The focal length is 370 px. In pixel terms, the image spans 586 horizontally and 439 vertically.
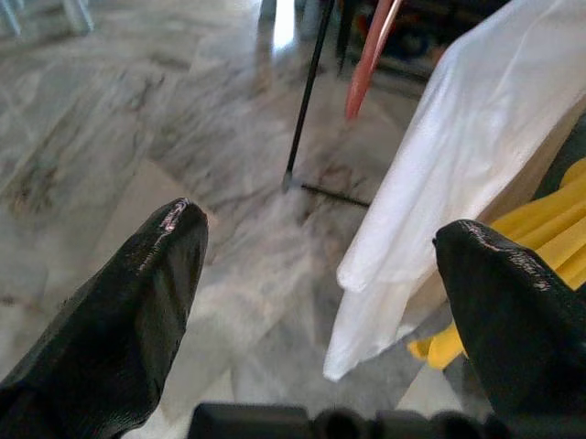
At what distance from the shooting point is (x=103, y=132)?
1140 millimetres

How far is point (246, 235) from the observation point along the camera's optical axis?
3.191ft

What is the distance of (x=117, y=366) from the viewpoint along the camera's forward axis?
0.061 m

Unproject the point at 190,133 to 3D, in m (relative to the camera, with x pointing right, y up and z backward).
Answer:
(-0.329, 0.258, -1.181)

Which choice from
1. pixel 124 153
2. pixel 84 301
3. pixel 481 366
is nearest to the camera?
pixel 84 301

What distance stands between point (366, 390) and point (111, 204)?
30.40 inches

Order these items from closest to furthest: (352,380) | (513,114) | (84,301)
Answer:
1. (84,301)
2. (513,114)
3. (352,380)

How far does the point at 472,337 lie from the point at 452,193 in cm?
32.0

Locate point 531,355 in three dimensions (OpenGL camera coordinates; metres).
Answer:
(0.042, -0.025, -0.066)

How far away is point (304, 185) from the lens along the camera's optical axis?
3.560ft

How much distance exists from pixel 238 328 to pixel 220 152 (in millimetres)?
556

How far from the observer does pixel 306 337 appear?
83.2 centimetres

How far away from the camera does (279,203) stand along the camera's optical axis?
3.437ft

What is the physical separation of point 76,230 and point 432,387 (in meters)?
0.906

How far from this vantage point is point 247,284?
891mm

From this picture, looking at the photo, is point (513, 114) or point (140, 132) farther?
point (140, 132)

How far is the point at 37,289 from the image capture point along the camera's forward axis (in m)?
0.833

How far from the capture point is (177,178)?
3.475ft

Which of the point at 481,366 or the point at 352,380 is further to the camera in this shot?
the point at 352,380

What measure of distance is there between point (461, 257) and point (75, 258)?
97.4 centimetres

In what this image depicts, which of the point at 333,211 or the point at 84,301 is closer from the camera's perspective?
the point at 84,301

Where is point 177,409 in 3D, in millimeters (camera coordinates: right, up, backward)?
(-229, -376, -723)

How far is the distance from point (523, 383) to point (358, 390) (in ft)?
2.578
